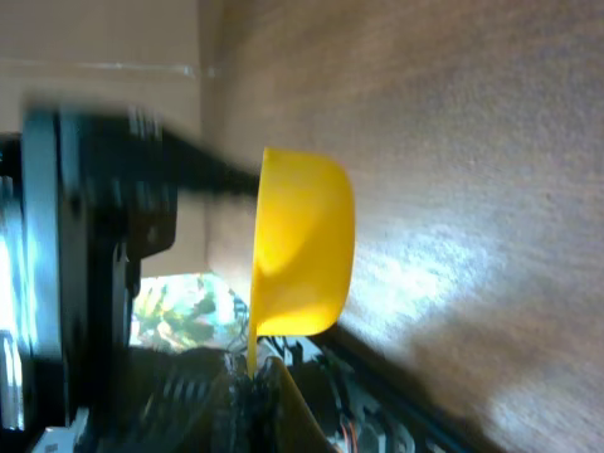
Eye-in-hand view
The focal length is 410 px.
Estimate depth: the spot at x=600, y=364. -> Approximately 18.8 cm.
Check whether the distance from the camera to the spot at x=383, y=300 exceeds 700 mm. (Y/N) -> N
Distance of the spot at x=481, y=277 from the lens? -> 23.9 cm from the camera.
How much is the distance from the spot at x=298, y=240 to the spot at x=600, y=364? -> Just about 16.7 cm.
